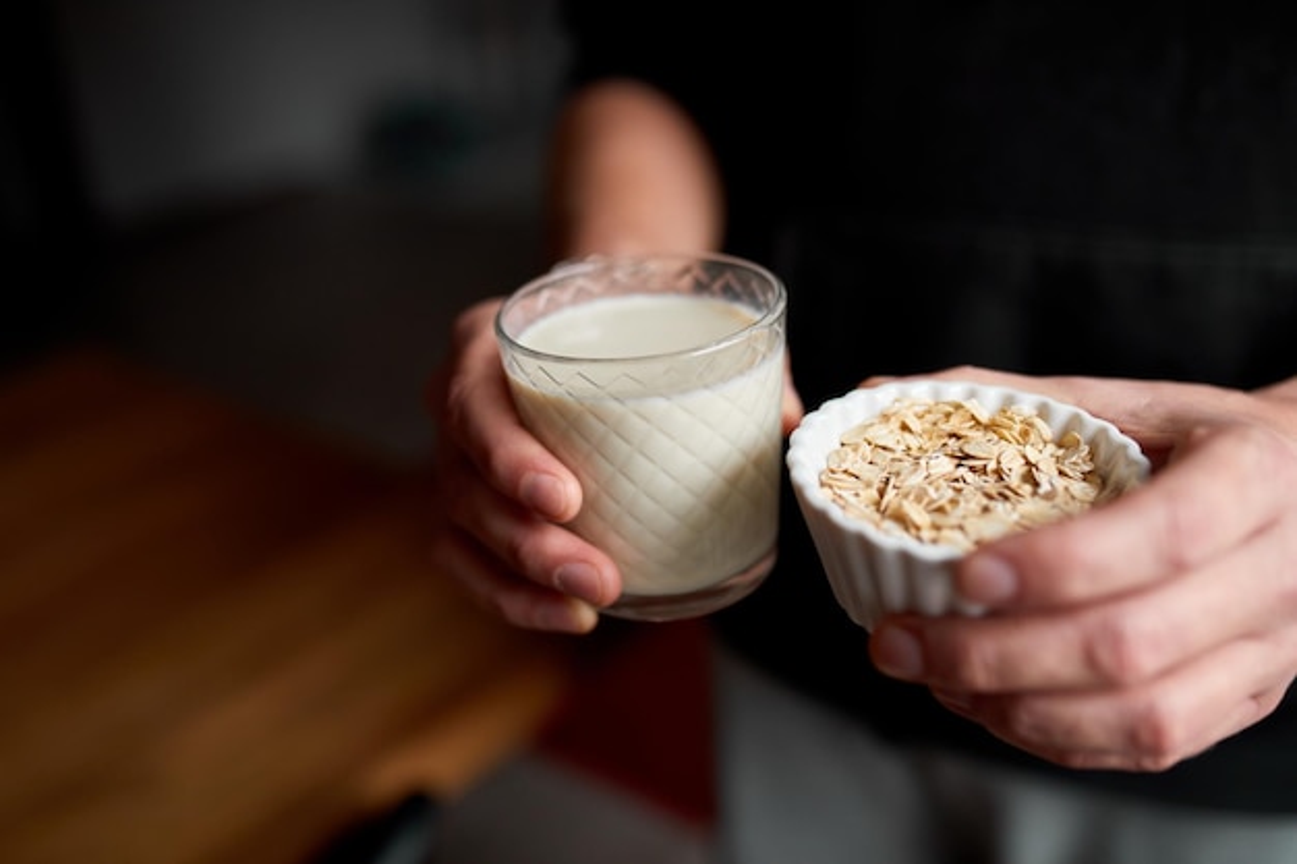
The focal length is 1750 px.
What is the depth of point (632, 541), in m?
0.489
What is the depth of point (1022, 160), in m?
0.562
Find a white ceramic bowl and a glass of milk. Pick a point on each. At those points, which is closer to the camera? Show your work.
White ceramic bowl: at (908, 558), depth ~ 40.6 cm
Glass of milk: at (661, 417), depth ~ 46.6 cm
Compare the depths: 40.6 < 46.6
Closer to the camera: white ceramic bowl
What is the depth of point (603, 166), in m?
0.638
